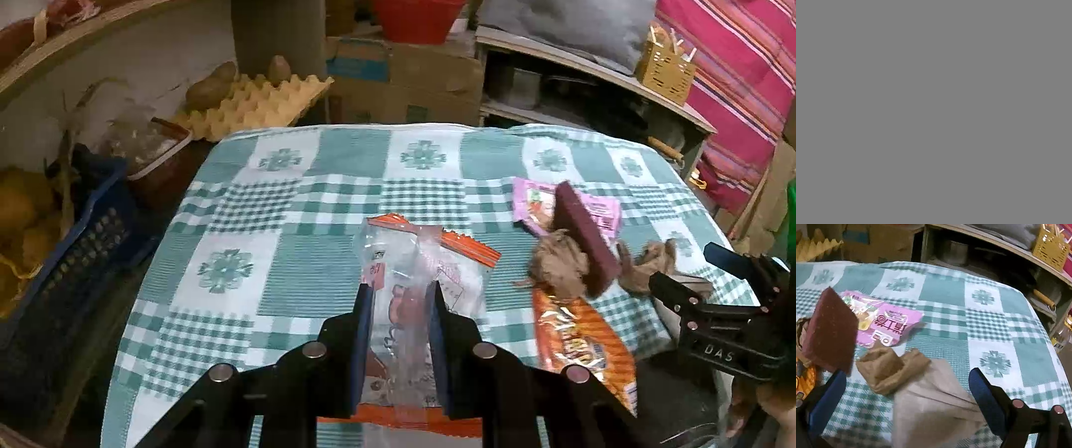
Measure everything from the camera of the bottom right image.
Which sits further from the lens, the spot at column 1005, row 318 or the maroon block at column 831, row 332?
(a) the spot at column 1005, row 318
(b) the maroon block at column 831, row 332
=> a
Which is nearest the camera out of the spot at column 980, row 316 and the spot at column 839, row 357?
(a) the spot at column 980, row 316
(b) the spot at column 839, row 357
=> b
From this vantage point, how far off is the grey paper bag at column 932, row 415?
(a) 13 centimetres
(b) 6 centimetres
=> a
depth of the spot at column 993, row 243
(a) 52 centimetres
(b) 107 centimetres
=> a
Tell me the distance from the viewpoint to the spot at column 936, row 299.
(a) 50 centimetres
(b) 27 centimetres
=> b
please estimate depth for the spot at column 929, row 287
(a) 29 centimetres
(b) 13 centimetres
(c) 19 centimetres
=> a
